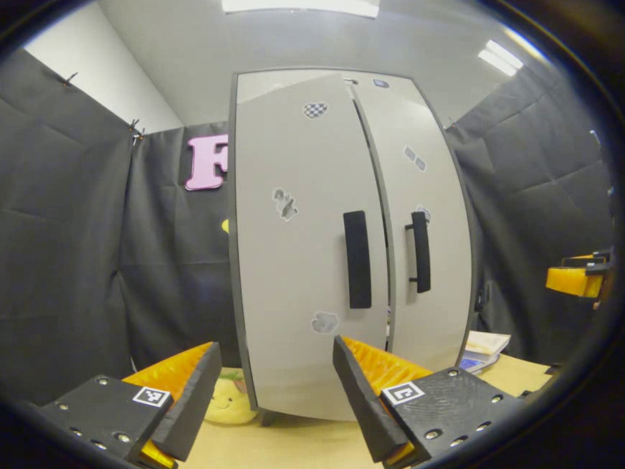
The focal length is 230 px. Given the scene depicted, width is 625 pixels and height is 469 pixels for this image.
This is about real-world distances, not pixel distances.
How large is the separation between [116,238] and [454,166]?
1.275m

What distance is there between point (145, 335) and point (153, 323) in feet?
0.273

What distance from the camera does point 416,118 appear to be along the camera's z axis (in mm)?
460

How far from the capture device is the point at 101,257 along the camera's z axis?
25.00 inches

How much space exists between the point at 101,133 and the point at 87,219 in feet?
1.633

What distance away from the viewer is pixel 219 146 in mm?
993

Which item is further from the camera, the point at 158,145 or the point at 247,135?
the point at 158,145

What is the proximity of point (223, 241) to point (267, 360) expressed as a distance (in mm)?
687

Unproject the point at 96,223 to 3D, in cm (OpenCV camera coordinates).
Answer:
(-87.4, -4.4, 62.6)

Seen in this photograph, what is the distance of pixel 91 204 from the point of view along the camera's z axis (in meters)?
0.601

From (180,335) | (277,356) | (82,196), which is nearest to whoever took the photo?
(277,356)

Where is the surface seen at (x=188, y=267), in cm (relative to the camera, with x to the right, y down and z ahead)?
(-53.2, 16.6, 87.7)

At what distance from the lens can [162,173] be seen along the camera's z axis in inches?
36.08

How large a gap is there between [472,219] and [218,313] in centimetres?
98.5

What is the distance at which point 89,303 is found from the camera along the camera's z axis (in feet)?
1.673

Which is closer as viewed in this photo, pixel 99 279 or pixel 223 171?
pixel 99 279

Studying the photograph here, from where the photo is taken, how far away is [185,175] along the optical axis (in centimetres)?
94.4

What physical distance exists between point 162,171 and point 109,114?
19.89 inches

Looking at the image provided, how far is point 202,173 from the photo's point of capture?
95.9cm

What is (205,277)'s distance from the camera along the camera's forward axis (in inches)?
34.92

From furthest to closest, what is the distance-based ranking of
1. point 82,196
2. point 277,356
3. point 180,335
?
point 180,335
point 82,196
point 277,356

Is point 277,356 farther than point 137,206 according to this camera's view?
No

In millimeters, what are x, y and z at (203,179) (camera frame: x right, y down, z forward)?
(-501, -293, 956)
